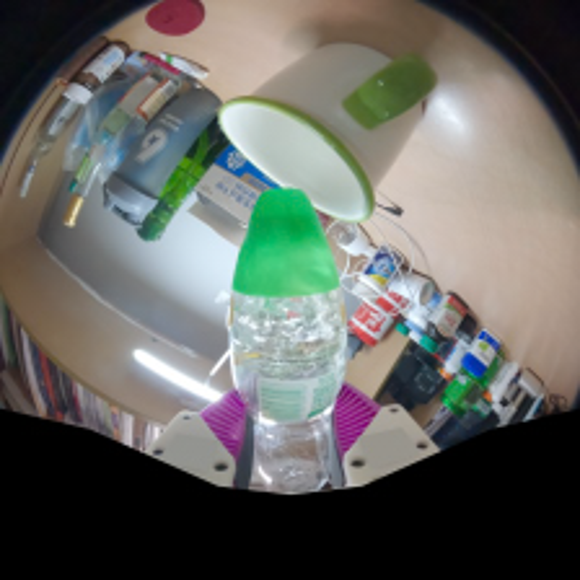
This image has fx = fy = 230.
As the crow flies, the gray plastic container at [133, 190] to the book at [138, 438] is 42 centimeters.
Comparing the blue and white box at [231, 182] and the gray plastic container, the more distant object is the blue and white box.
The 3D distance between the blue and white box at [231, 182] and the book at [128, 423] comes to 45 centimeters.
